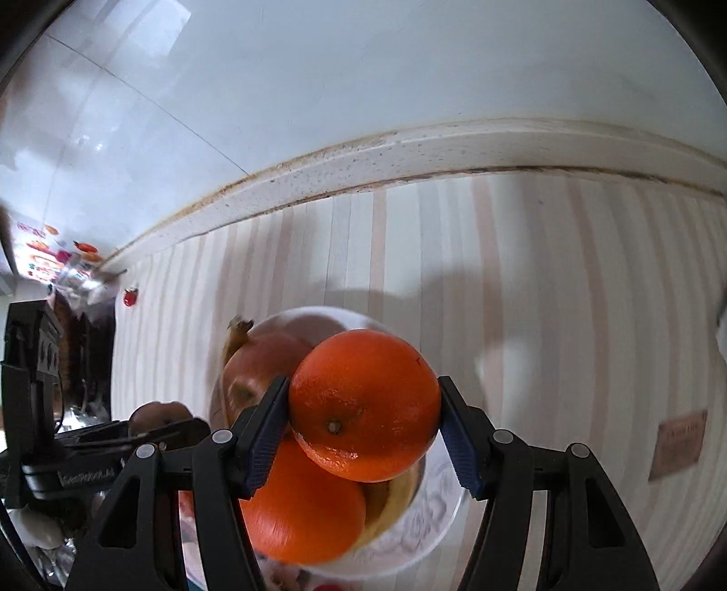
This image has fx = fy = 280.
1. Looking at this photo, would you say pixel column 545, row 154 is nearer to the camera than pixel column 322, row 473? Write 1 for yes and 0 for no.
0
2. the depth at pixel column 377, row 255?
217 millimeters
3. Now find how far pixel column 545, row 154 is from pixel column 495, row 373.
175 millimeters
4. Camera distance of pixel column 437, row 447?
152 millimeters
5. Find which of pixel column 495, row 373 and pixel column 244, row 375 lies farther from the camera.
Pixel column 495, row 373
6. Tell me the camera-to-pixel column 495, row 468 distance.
61 millimeters
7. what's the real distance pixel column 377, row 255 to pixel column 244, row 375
132 millimeters
